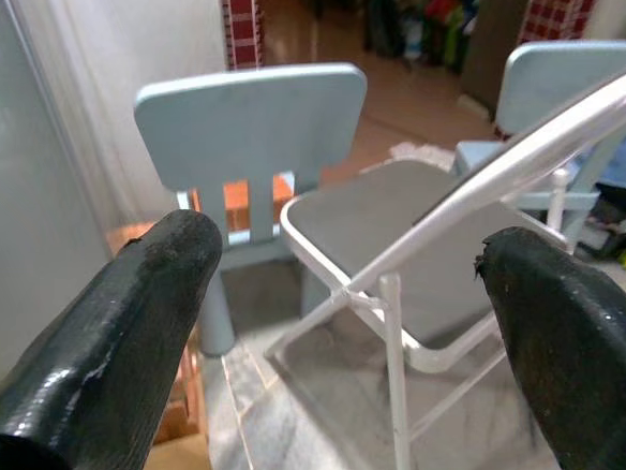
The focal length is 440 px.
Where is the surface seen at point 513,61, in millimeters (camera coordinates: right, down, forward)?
(381, -329, 807)

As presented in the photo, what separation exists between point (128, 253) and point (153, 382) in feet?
0.073

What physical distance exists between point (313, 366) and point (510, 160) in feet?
2.463

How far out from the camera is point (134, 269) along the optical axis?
7.0 centimetres

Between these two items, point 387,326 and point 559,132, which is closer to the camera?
point 559,132

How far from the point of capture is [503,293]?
3.67 inches

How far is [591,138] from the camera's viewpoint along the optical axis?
0.325 meters

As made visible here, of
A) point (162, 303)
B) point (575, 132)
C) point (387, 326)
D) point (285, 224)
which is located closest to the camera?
point (162, 303)

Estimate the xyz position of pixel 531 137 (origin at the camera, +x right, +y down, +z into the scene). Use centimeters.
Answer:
(16.2, -7.2, 31.8)

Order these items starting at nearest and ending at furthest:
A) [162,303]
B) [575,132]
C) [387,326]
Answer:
[162,303] < [575,132] < [387,326]

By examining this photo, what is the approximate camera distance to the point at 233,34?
902 millimetres

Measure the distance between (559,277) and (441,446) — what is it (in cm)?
89.1

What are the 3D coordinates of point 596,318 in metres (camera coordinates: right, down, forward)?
(0.043, 0.013, 0.066)

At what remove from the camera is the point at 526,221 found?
0.738 m

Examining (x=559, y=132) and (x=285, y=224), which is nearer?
(x=559, y=132)

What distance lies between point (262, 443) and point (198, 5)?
88.4 cm

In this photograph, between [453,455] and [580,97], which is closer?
[580,97]

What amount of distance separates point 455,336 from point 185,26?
78.1 centimetres

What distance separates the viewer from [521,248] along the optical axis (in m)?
0.090

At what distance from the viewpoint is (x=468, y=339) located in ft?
1.833

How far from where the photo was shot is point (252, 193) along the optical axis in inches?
31.04

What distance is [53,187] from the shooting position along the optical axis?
0.577 metres

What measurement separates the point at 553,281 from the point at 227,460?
2.886 feet
